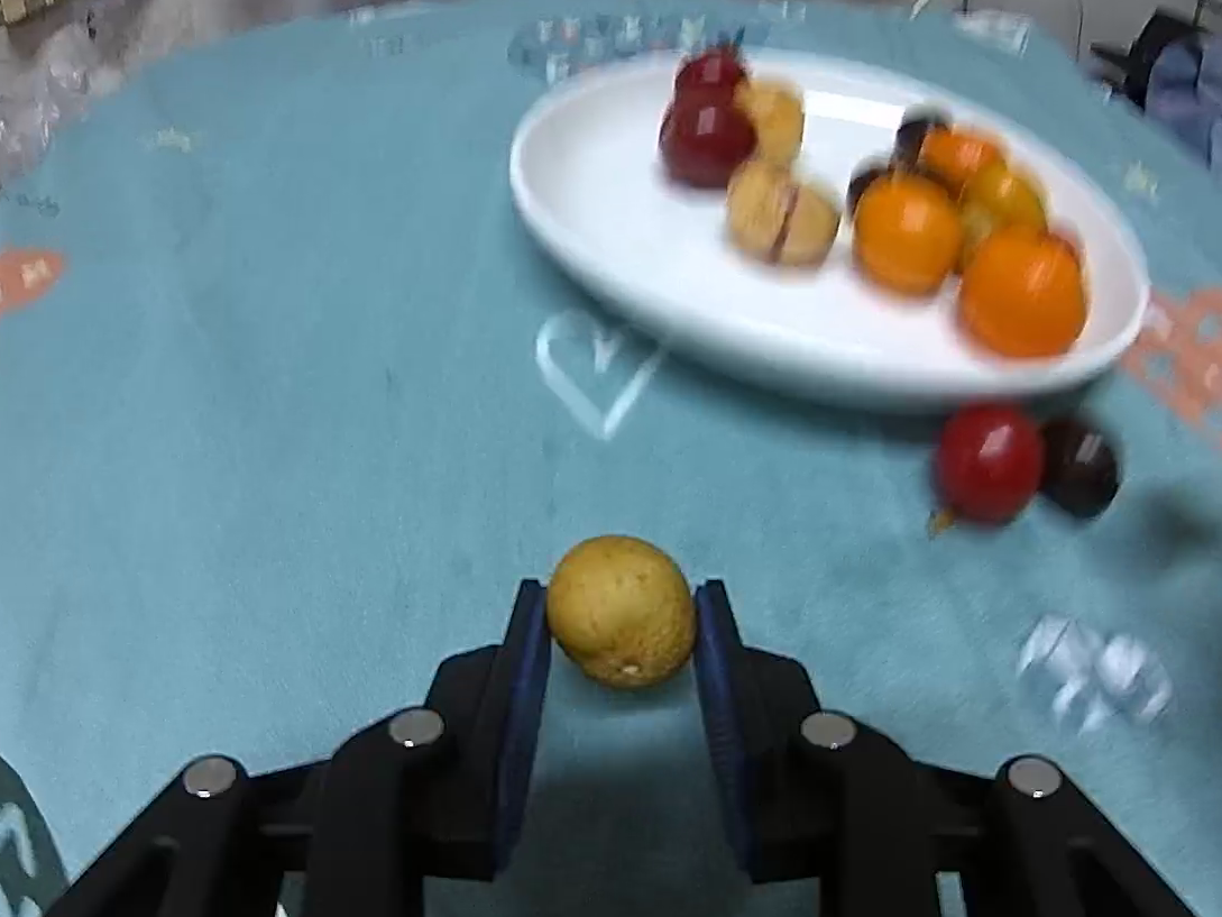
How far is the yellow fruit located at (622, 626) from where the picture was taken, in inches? About 4.2 inches.
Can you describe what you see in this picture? A gripper holds a small round yellowish-brown object above a blue-green cloth, with a white dish of orange, red, dark and tan fruit-like items behind it and a red and a dark one lying beside the dish.
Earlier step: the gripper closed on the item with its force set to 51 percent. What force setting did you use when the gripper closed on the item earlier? The gripper force was set to 51 percent.
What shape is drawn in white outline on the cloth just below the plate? It is a white heart outline with a smaller mark near its top.
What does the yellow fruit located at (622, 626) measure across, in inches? About 1.0 inches.
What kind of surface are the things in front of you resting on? A blue-green patterned cloth
